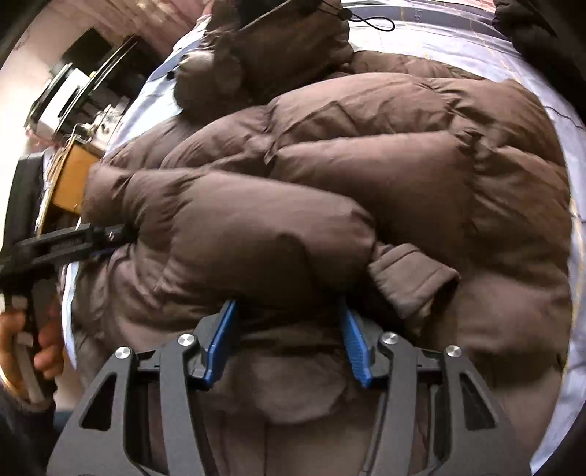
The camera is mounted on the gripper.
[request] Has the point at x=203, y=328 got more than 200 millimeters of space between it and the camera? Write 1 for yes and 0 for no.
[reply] 0
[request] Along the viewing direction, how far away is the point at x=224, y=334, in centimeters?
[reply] 8
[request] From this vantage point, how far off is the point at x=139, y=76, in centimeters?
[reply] 102
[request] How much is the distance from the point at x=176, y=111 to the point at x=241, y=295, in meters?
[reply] 0.38
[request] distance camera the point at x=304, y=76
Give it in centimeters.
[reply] 20
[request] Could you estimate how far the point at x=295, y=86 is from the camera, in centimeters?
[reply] 20
